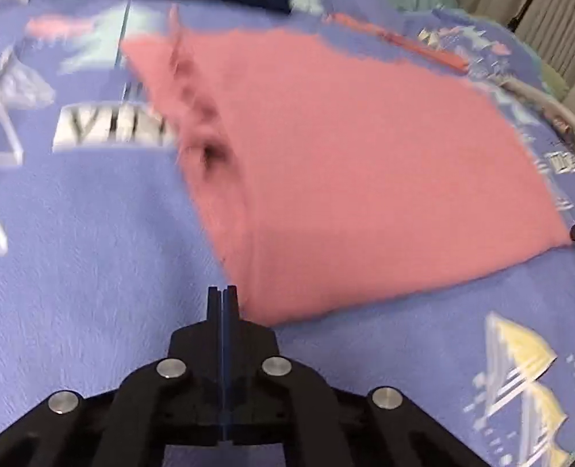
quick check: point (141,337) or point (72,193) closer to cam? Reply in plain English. Point (141,337), I think.
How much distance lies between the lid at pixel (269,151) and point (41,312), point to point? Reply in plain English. The camera can't see the lid from here.
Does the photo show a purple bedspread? Yes.
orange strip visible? Yes.
